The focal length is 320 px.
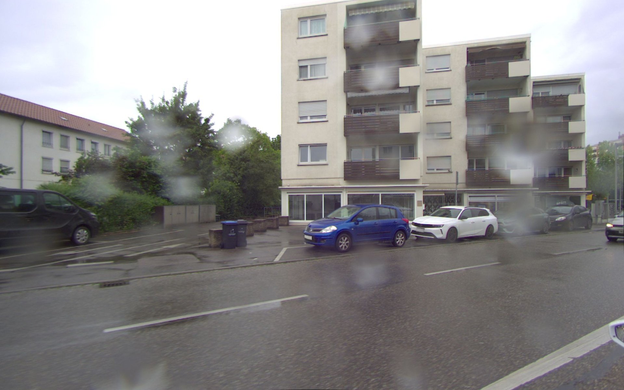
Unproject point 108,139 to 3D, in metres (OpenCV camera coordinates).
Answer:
(-25.86, -6.95, 40.22)

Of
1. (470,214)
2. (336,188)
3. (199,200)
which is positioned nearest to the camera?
(470,214)

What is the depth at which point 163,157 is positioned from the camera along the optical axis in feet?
77.0

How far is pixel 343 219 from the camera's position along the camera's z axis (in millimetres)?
10661

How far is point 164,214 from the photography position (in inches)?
725

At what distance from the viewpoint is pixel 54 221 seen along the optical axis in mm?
10787

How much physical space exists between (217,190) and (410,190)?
15.3 metres

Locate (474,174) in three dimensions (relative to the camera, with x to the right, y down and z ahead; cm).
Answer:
(1306, -178, 2619)

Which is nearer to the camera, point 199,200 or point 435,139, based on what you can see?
point 199,200

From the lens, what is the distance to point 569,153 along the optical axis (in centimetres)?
3350

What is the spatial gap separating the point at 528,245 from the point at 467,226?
2.64m

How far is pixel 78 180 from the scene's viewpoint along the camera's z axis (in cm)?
1470

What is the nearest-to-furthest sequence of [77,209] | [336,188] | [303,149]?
1. [77,209]
2. [336,188]
3. [303,149]

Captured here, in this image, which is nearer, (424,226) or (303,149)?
(424,226)

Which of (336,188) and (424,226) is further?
(336,188)

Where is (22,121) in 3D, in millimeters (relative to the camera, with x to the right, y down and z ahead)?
(-27475, -6884, 30163)

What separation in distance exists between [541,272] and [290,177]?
53.9ft

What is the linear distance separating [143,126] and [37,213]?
13173mm

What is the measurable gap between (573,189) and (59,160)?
54.0 meters

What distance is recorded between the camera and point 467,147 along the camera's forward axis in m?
27.1

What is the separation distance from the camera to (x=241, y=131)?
134 feet

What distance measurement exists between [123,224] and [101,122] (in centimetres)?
3554

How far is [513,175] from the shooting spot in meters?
25.5
